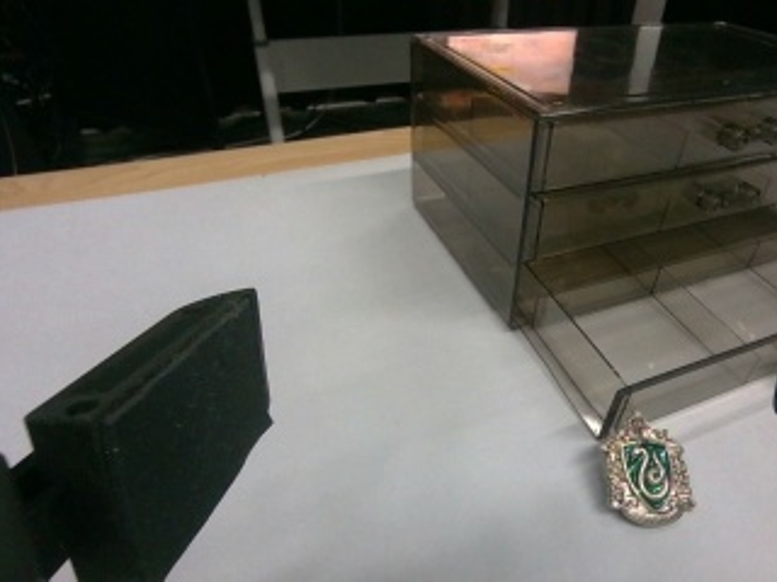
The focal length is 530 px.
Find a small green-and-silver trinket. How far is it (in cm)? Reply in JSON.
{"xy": [647, 476], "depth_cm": 18.4}
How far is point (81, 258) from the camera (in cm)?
27.8
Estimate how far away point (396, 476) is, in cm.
18.9
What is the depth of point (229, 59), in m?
1.553
